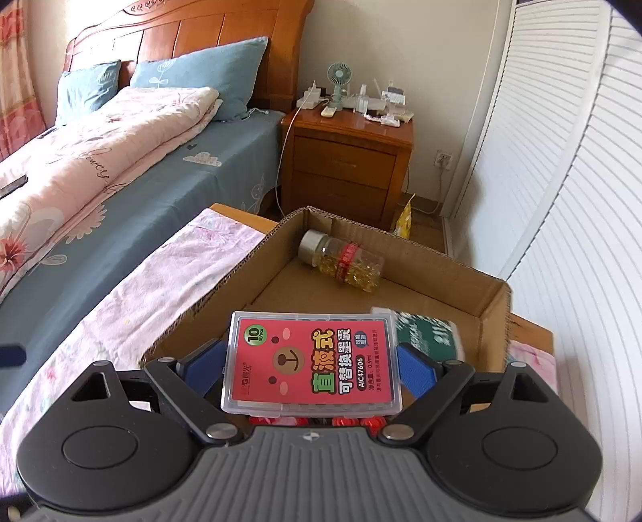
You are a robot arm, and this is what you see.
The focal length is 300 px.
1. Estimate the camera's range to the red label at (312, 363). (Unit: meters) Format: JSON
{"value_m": 0.131}
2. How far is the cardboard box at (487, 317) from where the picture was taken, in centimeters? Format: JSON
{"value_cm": 29.7}
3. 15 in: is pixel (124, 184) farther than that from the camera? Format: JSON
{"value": true}
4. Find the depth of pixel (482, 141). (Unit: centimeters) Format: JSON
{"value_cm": 107.3}
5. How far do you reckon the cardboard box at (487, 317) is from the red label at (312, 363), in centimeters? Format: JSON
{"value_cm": 26.2}
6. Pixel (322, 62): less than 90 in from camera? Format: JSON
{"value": true}
